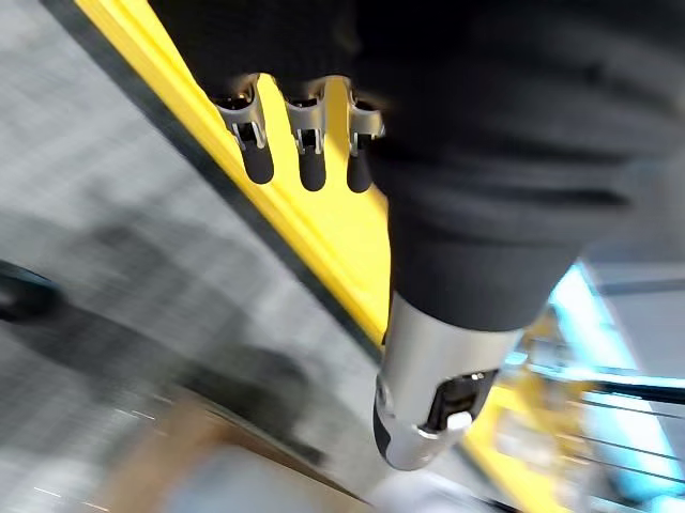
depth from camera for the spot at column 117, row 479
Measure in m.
Approx. 0.410 metres.
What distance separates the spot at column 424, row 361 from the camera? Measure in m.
Approx. 0.087 metres.
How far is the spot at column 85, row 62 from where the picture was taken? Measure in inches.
Approx. 18.5 inches.
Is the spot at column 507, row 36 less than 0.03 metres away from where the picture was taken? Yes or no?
No.
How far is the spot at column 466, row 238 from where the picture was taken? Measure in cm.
Approx. 6.4 centimetres.
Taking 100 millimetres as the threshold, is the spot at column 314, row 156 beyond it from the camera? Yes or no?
Yes.
